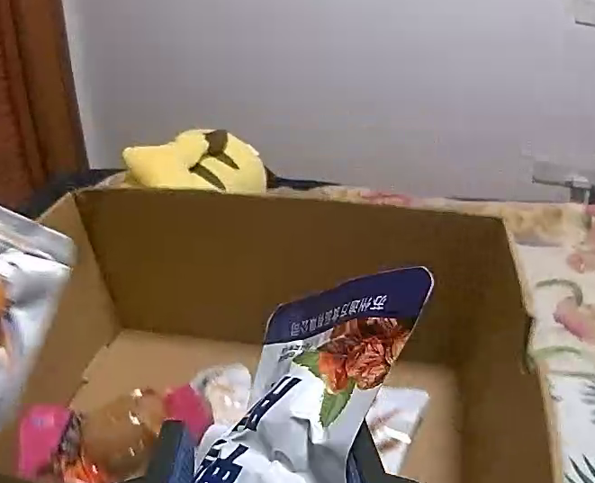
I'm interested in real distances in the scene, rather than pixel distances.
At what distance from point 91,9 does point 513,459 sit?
7.309 ft

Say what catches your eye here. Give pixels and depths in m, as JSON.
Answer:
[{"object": "open cardboard box", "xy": [310, 237], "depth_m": 0.371}]

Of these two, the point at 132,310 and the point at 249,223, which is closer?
the point at 249,223

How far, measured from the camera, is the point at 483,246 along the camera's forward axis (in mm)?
348

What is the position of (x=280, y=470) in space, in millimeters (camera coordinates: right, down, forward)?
(-3, 46, 105)

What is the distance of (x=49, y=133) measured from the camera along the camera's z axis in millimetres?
1182

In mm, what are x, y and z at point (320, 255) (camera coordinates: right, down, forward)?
(15, 10, 375)

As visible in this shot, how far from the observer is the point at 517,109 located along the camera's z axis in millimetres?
1850

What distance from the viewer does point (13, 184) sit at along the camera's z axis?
108.7 cm

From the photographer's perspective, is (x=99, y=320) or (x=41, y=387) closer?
(x=41, y=387)

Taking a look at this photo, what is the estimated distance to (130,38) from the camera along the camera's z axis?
200.5 centimetres

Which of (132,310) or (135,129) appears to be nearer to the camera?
(132,310)

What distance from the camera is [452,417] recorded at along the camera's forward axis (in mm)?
352

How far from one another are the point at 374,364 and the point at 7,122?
3.810 feet

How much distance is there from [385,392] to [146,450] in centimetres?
16.0

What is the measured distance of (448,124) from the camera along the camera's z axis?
6.363 ft

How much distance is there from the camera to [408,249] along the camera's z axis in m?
0.360
